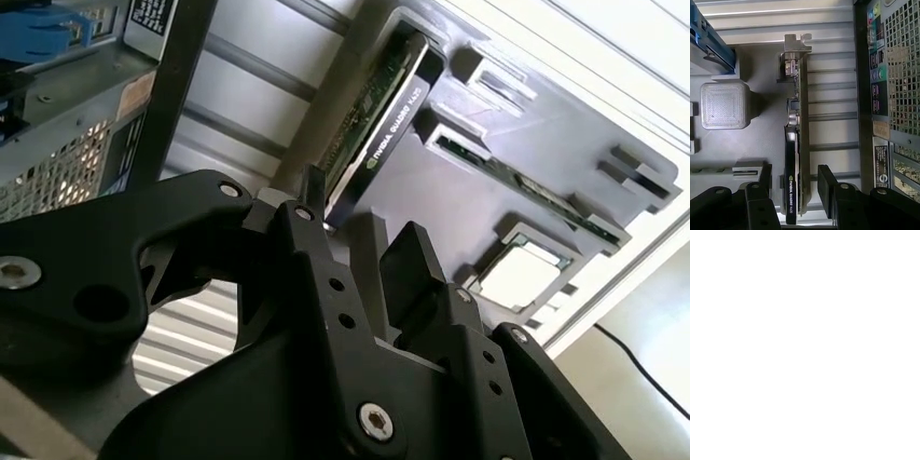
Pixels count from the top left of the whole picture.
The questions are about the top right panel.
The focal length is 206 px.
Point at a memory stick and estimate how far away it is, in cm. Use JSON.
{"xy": [698, 172], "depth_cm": 25.2}
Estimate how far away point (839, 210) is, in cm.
8.6
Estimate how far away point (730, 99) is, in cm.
12.4
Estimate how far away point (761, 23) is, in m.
0.266
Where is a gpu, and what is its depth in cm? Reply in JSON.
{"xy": [795, 152], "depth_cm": 18.8}
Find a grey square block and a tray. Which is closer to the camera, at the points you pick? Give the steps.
Grey square block: at (724, 106), depth ≈ 12.4 cm
Tray: at (759, 136), depth ≈ 26.3 cm
Comparison: 12.4 < 26.3
Closer: grey square block
